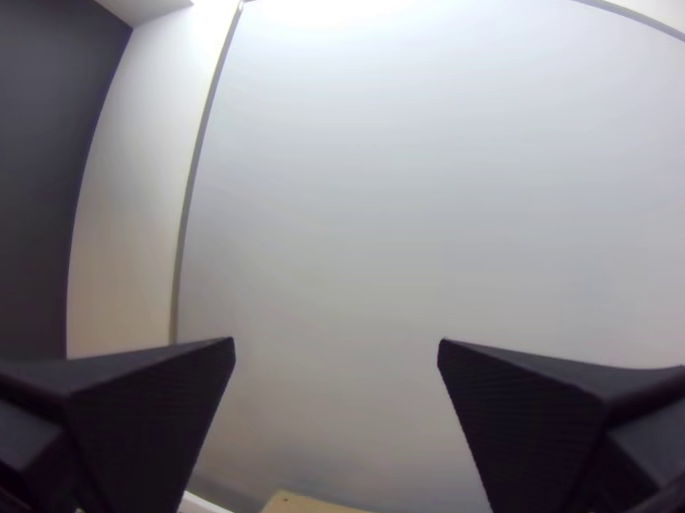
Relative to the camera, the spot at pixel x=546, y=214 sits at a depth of 58.4 cm.
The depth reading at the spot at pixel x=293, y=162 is 72.9 cm.
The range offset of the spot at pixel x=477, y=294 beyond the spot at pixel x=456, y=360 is 51.4 cm.
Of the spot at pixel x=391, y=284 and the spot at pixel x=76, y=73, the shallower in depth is the spot at pixel x=391, y=284.
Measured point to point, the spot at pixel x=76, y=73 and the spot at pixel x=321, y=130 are 96.2 cm apart.
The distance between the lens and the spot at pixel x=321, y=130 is 71.8 cm.
